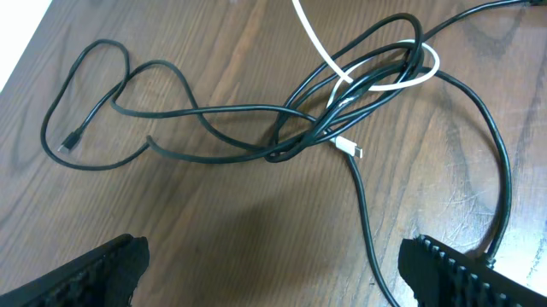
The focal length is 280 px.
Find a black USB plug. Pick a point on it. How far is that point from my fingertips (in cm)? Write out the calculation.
Where the fingertips would meet: at (272, 252), depth ≈ 9.5 cm
Black USB plug: at (71, 141), depth ≈ 31.4 cm
Ahead = object depth − fingertip depth = 31.4 − 9.5 = 21.9 cm
Right of the fingertips ≈ -23.2 cm
Down from the fingertips ≈ -4.8 cm
Total distance = √(ahead² + right² + down²) = √(21.9² + (-23.2)² + (-4.8)²) = 32.3 cm
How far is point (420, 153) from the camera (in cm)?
21.7
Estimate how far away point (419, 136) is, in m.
0.221
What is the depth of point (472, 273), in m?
0.067
